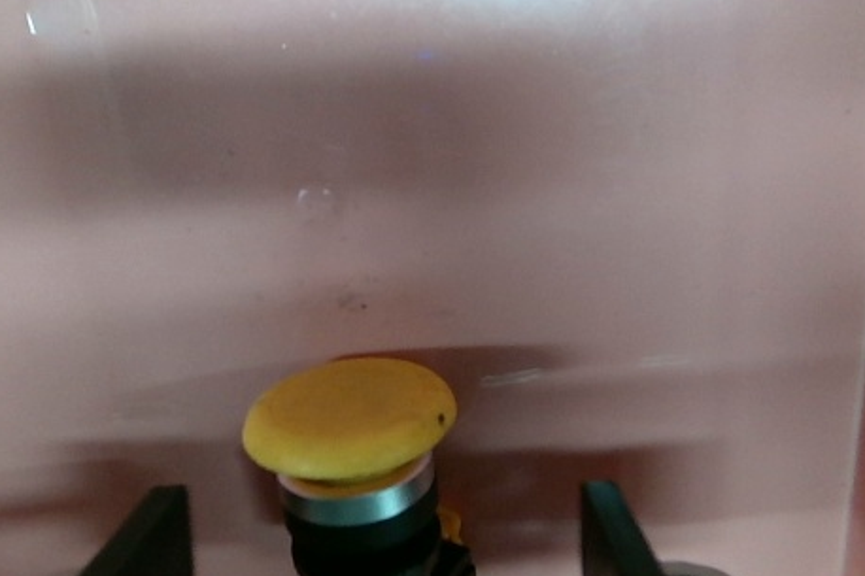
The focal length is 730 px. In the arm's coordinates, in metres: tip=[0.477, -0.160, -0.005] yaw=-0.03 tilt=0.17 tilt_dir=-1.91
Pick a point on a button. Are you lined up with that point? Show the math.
Button: at (365, 542)
Going straight down, the gripper lands at: (387, 508)
Error right in the image ≈ 0.001 m
Error up in the image ≈ 0.014 m, ignoring height (the point only appears below the landing spot because of the viewpoint)
Image right, in the arm's axes = (cos(yaw), sin(yaw)) = (cos(-0.03), sin(-0.03)) = (1.000, -0.030)
Image up, in the arm's axes = (-sin(yaw), cos(yaw)) = (0.030, 1.000)
Move = error right × image right + error up × image up = 0.001 × (1.000, -0.030) + 0.014 × (0.030, 1.000) = (0.001, 0.014) m
Target = tip + move = (0.477, -0.160) + (0.001, 0.014) = (0.478, -0.146) m
Distance to move = √(0.001² + 0.014²) = 0.014 m
Lined up (within 0.02 m)? 0.014 < 0.02, so yes
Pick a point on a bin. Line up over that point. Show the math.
Bin: at (677, 163)
Going straight down, the gripper lands at: (387, 508)
Error right in the image ≈ 0.060 m
Error up in the image ≈ 0.078 m
Image right, in the arm's axes = (cos(yaw), sin(yaw)) = (cos(-0.03), sin(-0.03)) = (1.000, -0.030)
Image up, in the arm's axes = (-sin(yaw), cos(yaw)) = (0.030, 1.000)
Move = error right × image right + error up × image up = 0.060 × (1.000, -0.030) + 0.078 × (0.030, 1.000) = (0.062, 0.076) m
Target = tip + move = (0.477, -0.160) + (0.062, 0.076) = (0.539, -0.084) m
Distance to move = √(0.062² + 0.076²) = 0.098 m
Lined up to begin with (within 0.02 m)? 0.098 ≥ 0.02, so no
